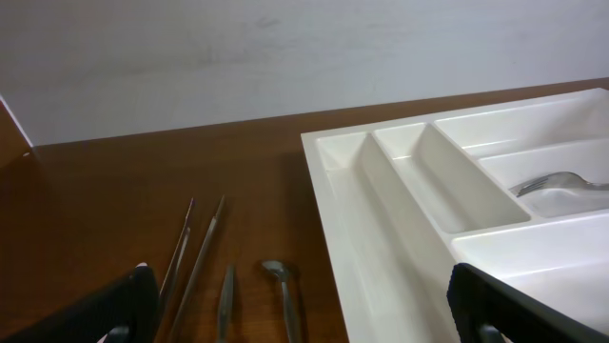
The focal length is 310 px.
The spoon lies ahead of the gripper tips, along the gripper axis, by 154 mm.
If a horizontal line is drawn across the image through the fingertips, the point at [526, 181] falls above it.
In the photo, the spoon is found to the left of the gripper.
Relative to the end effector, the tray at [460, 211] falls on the right.
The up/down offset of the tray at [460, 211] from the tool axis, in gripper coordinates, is 116 mm down.
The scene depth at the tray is 341 mm.
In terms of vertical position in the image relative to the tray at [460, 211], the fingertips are further down.
